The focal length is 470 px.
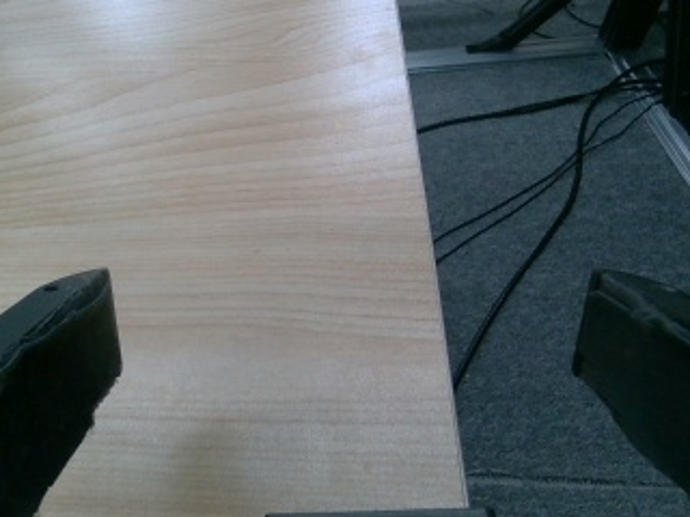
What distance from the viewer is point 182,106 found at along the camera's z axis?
7.13 inches

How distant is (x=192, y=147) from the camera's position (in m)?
0.166

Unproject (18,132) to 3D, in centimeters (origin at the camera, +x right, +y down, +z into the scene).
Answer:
(-13.3, -5.2, 18.0)

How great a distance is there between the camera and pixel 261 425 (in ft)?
0.351

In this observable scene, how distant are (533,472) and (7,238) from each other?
2.294 feet

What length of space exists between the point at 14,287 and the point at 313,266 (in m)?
0.092

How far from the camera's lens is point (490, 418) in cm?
70.4

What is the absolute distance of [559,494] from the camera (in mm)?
644

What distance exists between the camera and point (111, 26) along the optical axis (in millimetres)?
225

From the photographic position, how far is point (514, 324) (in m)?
0.788

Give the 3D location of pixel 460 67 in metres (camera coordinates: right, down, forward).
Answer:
(0.286, -0.479, 1.197)

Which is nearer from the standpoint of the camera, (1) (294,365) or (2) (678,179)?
(1) (294,365)

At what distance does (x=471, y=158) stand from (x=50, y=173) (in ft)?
3.094

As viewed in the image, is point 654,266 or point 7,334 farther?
point 654,266

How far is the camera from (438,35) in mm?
1267

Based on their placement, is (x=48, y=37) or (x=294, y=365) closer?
(x=294, y=365)

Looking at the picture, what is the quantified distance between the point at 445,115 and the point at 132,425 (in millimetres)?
1089

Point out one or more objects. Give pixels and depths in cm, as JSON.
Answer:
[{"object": "bench", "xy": [175, 216], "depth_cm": 14.7}]
